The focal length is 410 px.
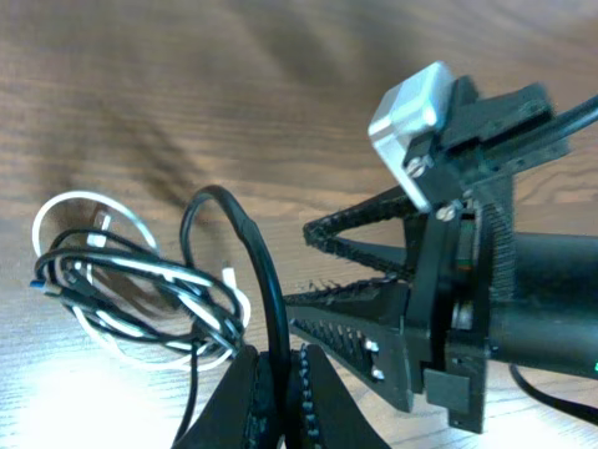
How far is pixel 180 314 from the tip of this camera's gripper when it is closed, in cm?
26.0

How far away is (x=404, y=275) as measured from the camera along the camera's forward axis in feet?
0.741

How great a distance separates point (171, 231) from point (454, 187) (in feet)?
0.825

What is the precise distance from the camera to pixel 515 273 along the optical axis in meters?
0.160

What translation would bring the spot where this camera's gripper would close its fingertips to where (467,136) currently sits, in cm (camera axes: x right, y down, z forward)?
(5.8, -6.2, 3.5)

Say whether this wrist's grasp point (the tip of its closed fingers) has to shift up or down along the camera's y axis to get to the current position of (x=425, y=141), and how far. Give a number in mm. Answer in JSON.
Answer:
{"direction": "up", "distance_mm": 61}

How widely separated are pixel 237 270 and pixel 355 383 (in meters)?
0.175

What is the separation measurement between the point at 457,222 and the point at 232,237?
223 mm

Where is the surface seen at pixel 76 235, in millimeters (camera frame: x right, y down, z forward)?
(-169, 8, 298)

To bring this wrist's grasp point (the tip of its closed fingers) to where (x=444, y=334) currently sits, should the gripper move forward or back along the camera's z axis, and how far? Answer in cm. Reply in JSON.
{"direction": "forward", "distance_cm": 6.0}

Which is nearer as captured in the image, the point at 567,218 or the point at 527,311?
the point at 527,311

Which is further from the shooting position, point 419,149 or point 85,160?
point 85,160

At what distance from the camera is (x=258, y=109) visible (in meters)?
0.374

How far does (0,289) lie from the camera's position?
0.901 ft

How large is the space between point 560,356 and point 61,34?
0.368 metres

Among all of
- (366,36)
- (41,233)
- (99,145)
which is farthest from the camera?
(366,36)

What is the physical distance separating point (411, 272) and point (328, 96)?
0.811 feet

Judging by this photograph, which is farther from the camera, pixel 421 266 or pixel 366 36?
pixel 366 36

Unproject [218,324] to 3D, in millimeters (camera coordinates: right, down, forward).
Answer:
(-48, 60, 241)

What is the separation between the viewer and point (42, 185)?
0.289 meters

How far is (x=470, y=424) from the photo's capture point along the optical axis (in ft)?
0.513

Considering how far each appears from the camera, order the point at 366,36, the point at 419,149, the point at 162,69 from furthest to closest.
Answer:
the point at 366,36 → the point at 162,69 → the point at 419,149

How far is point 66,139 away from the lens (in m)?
0.298

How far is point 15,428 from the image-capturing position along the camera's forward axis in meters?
0.276

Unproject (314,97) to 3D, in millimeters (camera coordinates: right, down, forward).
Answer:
(15, -126, 404)

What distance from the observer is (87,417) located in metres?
0.298

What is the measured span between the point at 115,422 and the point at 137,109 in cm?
24.9
